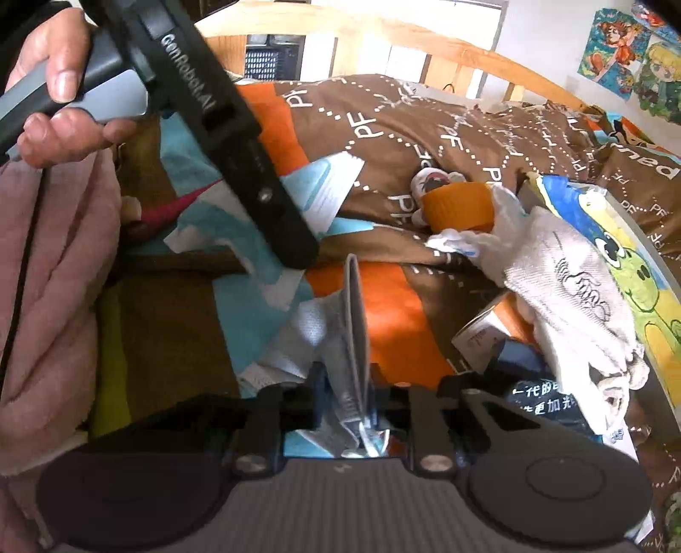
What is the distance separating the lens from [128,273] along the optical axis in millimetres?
179

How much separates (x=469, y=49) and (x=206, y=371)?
685 millimetres

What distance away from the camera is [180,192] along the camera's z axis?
0.212m

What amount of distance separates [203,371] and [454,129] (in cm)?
34.7

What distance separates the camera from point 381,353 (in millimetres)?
183

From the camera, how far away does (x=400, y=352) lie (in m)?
0.188

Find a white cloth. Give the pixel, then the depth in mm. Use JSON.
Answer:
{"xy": [565, 290], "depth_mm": 141}

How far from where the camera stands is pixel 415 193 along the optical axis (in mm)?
273

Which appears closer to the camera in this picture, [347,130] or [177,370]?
[177,370]

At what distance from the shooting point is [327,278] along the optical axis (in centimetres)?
20.4

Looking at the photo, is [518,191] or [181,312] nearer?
[181,312]

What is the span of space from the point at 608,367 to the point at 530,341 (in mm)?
56

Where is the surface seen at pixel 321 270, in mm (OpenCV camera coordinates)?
(-15, -17, 208)

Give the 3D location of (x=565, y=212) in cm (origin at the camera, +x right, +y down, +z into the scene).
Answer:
(31.7, -12.0, 36.2)

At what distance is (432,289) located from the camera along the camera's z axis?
0.222 meters

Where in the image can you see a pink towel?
(55, 275)

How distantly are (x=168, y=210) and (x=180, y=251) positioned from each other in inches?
1.33

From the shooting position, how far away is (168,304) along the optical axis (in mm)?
176

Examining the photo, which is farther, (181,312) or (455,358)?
(455,358)

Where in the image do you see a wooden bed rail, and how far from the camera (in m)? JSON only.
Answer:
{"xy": [468, 55], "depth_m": 0.459}
